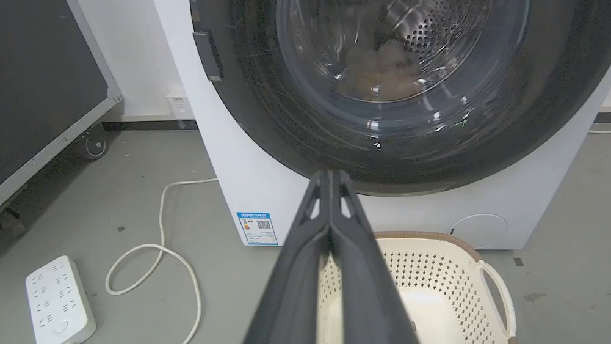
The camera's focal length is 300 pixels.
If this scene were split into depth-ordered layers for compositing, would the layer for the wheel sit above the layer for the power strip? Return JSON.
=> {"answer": "no"}
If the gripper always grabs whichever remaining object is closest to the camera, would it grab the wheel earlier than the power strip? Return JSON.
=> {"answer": "no"}
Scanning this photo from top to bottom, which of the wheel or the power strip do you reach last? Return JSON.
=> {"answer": "the power strip"}
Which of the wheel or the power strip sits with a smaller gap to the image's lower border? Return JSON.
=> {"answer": "the power strip"}
